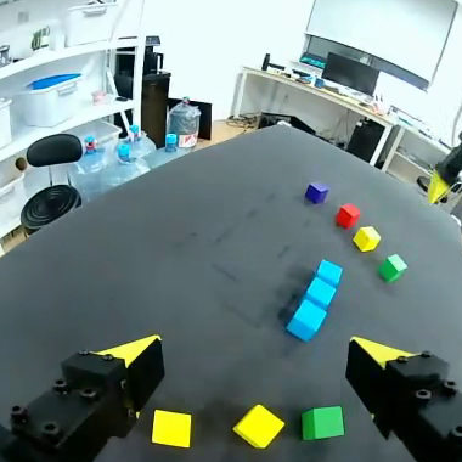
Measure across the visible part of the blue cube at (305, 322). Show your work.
Actual size ≈ 3.8 cm
Edge pixels: (297, 336), (315, 307)
Size in the image = √((315 - 297)² + (336 - 307)²) = 34 px
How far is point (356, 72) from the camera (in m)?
2.066
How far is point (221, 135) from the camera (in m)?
2.407
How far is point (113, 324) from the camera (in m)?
0.238
